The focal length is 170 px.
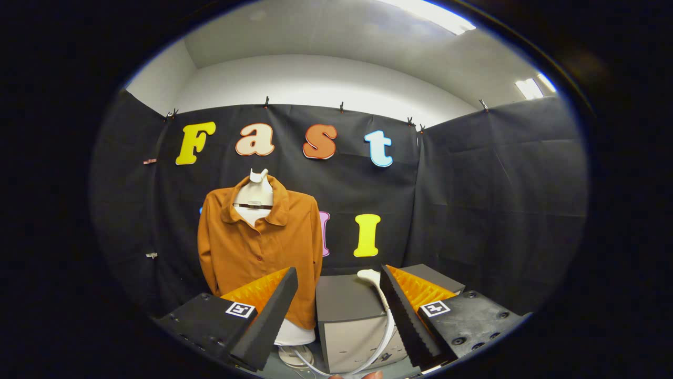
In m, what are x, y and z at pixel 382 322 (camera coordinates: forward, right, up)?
(0.350, 0.118, -0.413)

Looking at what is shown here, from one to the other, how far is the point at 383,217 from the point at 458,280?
67.8cm

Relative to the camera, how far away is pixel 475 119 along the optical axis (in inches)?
28.80

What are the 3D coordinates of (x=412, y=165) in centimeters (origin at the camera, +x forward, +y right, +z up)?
(114.2, 50.9, 25.3)

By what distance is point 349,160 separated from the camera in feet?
3.340

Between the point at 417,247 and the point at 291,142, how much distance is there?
1.118 metres

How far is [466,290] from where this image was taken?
62.5 centimetres

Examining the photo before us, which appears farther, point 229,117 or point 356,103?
point 356,103

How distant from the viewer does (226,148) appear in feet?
2.707

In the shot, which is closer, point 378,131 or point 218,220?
point 218,220

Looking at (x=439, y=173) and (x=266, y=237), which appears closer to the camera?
(x=266, y=237)

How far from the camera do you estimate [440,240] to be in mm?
921

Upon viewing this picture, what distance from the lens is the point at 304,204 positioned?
542mm

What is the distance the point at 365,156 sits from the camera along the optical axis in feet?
3.418

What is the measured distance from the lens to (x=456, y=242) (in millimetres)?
812

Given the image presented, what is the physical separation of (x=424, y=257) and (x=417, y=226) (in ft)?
0.849

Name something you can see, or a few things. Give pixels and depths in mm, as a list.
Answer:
- grey box (344, 300): 451 mm
- white mannequin torso (254, 195): 500 mm
- white garment steamer (374, 281): 546 mm
- orange-brown buttoned shirt (260, 247): 475 mm

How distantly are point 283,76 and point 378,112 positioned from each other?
0.899m
